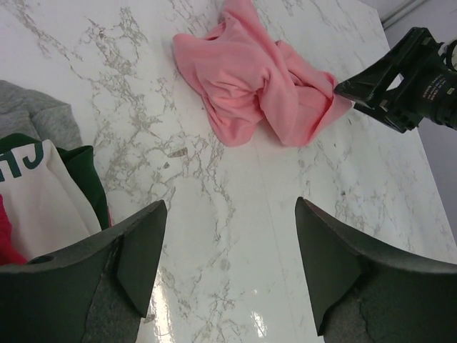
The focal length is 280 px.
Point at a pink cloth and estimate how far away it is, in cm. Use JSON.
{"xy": [250, 78], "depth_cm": 30.2}
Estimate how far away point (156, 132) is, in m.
0.308
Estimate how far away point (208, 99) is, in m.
0.345
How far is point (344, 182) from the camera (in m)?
0.463
